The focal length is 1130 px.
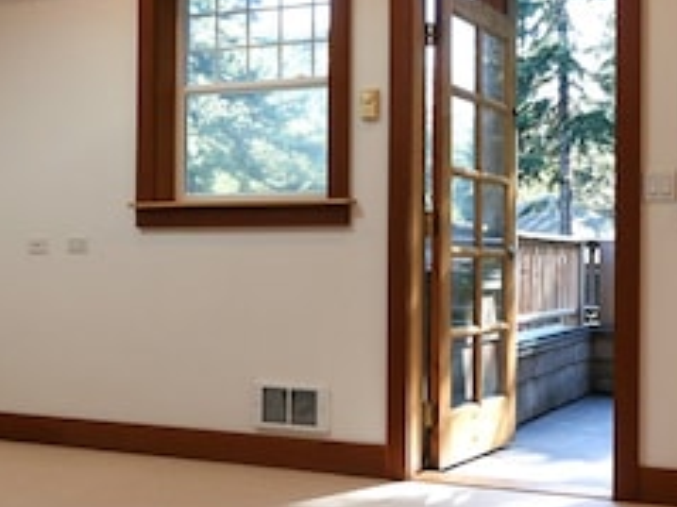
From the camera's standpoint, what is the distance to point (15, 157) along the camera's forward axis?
17.1 feet

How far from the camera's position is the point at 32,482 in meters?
4.17

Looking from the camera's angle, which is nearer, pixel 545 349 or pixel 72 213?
pixel 72 213

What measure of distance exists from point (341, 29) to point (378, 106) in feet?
1.18

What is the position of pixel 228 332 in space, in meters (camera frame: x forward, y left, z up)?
(4.77, 0.47, -0.33)

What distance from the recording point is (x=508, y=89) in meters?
5.44

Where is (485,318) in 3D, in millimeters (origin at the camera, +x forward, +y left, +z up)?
(5091, -644, -283)

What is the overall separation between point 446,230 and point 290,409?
38.0 inches

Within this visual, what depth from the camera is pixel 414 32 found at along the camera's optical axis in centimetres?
449

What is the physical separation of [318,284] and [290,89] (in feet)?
2.82

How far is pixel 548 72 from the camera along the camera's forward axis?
11.3 meters

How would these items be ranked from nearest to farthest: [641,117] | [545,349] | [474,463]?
[641,117] → [474,463] → [545,349]

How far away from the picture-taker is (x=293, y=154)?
15.8ft

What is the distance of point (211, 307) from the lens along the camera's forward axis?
4801 millimetres

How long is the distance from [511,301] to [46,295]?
216 cm

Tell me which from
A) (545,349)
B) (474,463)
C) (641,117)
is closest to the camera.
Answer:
(641,117)

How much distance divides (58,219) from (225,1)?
1.26 m

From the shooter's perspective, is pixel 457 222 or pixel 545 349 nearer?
pixel 457 222

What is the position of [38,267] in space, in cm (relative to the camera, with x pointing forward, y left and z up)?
(516, 140, -7)

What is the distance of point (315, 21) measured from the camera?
4771mm

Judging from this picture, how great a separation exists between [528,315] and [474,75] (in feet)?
6.39

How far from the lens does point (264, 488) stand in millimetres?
4211
